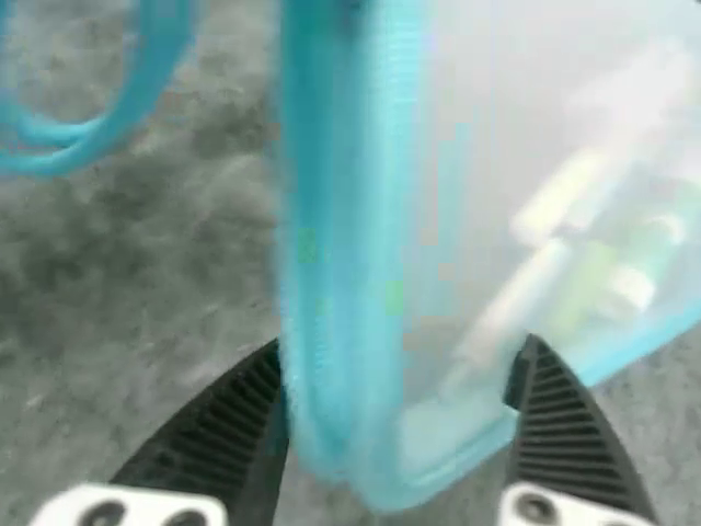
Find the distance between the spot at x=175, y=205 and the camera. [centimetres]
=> The depth is 15.0 centimetres.
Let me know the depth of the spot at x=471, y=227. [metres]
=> About 0.161 metres.
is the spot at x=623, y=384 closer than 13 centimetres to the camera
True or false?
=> False
